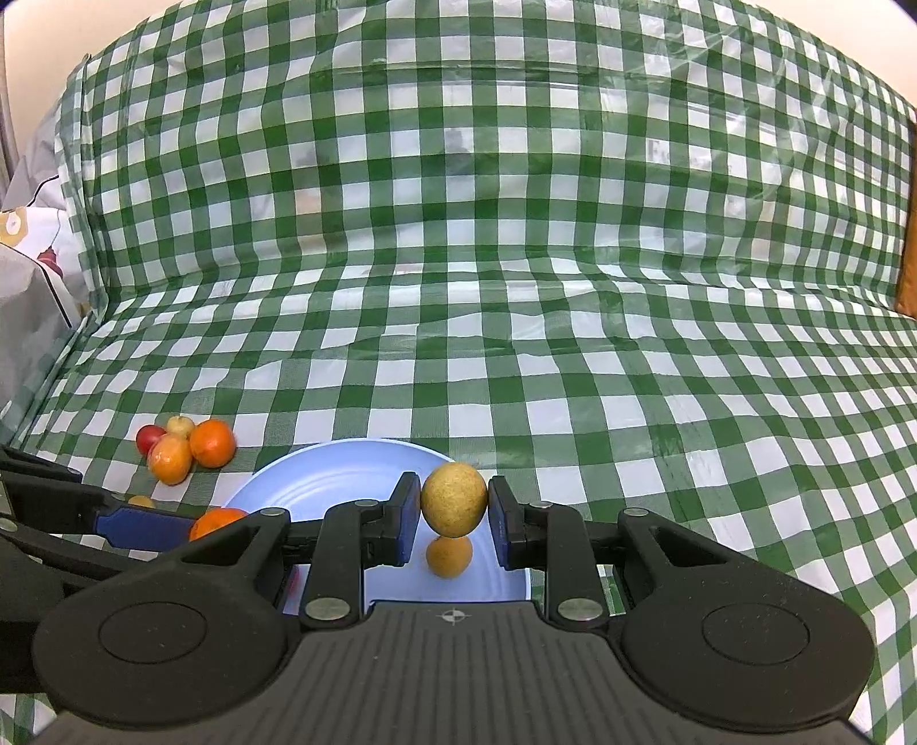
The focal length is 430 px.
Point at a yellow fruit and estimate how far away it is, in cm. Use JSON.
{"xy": [453, 495], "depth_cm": 12.7}
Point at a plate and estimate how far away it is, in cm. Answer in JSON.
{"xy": [320, 477], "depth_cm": 27.8}
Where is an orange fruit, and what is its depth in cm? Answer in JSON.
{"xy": [211, 440], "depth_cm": 28.8}
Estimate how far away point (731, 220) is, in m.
0.454
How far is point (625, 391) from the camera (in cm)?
33.6
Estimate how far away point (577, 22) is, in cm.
35.1
